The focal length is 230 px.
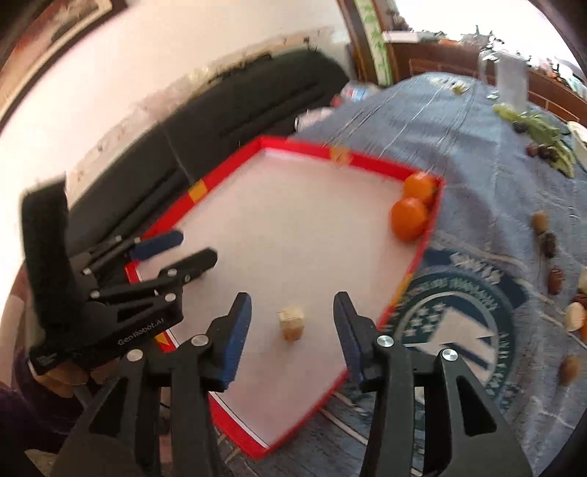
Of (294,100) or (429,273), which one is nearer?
(429,273)

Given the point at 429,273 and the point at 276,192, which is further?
the point at 276,192

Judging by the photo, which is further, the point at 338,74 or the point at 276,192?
the point at 338,74

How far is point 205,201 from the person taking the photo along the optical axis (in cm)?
28.6

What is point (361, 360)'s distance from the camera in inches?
2.75

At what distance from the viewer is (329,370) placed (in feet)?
0.42

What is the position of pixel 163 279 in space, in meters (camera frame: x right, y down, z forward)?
(-0.086, 0.025, 0.133)

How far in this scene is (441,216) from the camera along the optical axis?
0.588ft

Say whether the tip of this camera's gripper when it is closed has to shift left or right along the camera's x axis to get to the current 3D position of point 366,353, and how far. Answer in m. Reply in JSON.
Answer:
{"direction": "right", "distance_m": 0.026}

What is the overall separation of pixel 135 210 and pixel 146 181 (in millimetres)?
126

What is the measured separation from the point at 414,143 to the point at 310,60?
1.05 m

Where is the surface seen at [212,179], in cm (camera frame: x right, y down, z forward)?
(-10.7, -8.5, 28.6)

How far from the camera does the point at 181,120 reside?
76.0 cm

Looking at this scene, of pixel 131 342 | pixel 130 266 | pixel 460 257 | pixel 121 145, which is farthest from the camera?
pixel 121 145

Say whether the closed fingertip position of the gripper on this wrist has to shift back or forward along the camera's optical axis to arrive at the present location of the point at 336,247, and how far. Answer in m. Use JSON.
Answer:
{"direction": "forward", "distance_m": 0.060}

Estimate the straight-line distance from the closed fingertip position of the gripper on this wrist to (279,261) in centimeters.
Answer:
7.0

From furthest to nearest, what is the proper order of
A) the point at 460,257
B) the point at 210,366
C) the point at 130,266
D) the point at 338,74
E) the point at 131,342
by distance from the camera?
the point at 338,74 → the point at 130,266 → the point at 460,257 → the point at 131,342 → the point at 210,366

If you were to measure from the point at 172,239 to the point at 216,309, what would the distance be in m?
0.08

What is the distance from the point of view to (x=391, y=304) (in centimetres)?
12.1

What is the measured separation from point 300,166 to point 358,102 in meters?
0.24

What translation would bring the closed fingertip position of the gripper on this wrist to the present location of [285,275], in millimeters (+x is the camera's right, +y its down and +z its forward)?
(-6, -9, 56)

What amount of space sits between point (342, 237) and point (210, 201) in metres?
0.19

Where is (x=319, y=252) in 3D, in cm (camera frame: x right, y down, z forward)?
(2.4, 0.9, 19.1)

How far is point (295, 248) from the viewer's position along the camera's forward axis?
0.20 meters

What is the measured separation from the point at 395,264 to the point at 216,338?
0.14 metres

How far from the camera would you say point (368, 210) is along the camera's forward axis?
0.669ft

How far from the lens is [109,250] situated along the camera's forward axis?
0.525 feet
